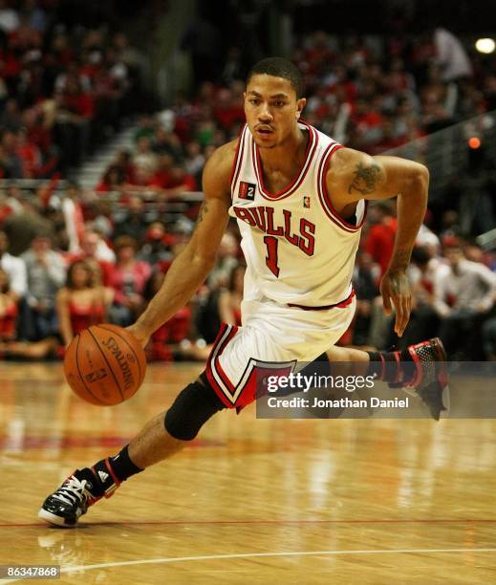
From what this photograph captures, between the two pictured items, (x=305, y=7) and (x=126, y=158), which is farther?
(x=305, y=7)

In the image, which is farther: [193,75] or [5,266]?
[193,75]

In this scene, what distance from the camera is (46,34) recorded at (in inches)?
839

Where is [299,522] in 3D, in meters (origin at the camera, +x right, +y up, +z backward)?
(0.23, -1.02, -5.29)

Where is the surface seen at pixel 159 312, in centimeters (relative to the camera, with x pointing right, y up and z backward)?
(-39, -9, -526)

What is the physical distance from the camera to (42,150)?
62.2ft

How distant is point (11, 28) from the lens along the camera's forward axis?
21.1 m

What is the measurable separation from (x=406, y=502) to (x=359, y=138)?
41.2ft

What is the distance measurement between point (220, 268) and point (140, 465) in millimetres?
9455

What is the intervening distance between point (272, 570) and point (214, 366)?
3.56 ft

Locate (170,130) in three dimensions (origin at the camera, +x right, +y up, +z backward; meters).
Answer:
(-1.28, 2.69, -19.86)

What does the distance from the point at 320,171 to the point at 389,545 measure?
161 centimetres

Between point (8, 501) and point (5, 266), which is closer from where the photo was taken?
point (8, 501)

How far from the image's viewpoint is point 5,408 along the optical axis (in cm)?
945

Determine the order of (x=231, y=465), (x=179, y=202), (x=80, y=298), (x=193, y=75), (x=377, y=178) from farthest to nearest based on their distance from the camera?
(x=193, y=75) > (x=179, y=202) > (x=80, y=298) > (x=231, y=465) > (x=377, y=178)

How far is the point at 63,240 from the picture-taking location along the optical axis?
1523cm

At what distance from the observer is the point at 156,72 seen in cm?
2298

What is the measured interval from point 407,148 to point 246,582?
13.5 m

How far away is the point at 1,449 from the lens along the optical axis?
24.1 feet

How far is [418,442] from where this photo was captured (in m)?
7.95

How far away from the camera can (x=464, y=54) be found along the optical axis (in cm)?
2122

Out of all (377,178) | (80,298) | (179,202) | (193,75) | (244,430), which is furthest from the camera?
(193,75)

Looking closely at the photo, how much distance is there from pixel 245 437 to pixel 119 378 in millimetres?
3195
